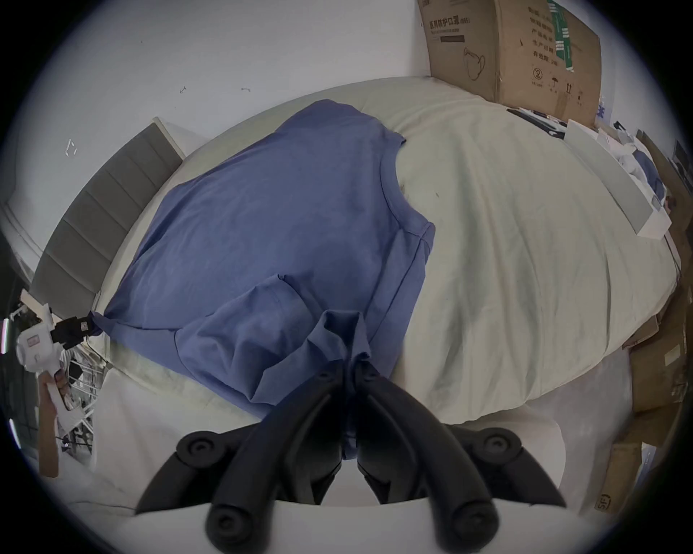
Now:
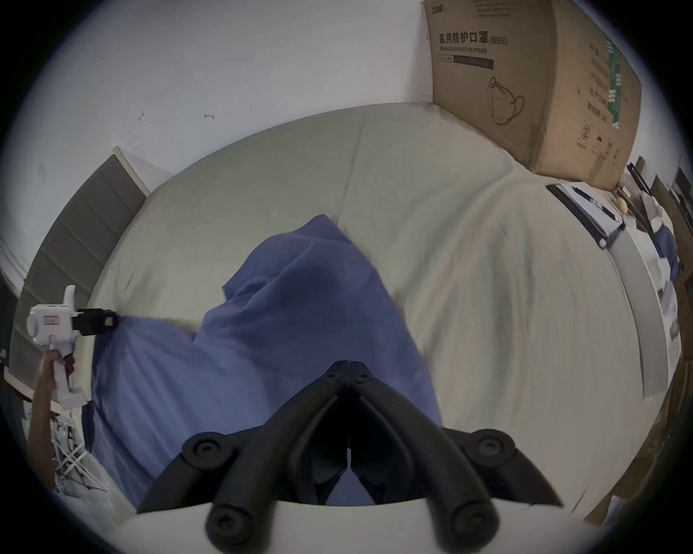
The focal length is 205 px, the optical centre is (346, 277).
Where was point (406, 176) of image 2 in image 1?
[399, 102]
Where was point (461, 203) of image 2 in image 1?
[431, 107]
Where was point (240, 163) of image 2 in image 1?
[279, 114]
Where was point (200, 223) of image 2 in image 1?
[256, 139]
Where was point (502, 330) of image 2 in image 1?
[453, 136]
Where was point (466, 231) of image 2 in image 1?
[432, 113]
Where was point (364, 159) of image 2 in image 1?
[372, 99]
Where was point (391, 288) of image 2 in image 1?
[386, 127]
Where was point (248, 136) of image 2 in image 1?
[279, 104]
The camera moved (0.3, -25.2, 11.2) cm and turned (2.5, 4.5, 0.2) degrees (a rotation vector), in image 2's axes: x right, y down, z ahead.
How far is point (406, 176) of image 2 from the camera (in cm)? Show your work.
In image 1: (399, 102)
Lens distortion: too large to triangulate
Estimated depth ≈ 28.4 cm
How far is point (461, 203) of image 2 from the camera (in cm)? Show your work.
In image 1: (431, 107)
Lens distortion: too large to triangulate
Estimated depth ≈ 23.4 cm
